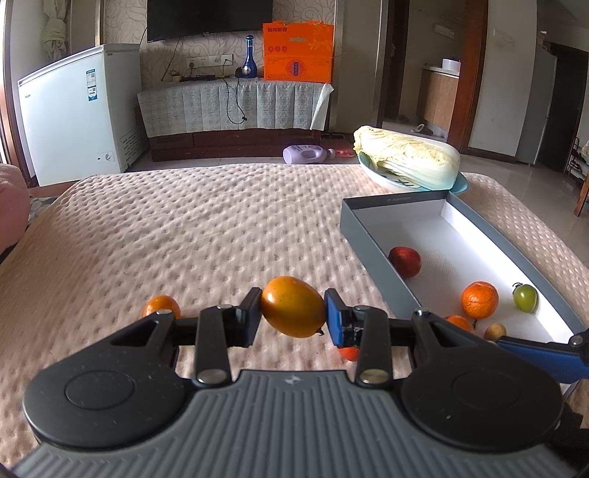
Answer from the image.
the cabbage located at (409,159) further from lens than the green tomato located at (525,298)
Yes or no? Yes
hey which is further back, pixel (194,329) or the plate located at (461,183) The plate located at (461,183)
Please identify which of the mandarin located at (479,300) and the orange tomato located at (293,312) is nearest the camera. The orange tomato
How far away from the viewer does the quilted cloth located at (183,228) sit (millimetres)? 326 millimetres
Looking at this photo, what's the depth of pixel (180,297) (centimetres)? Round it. 24 centimetres
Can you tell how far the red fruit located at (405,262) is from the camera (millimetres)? 248 millimetres
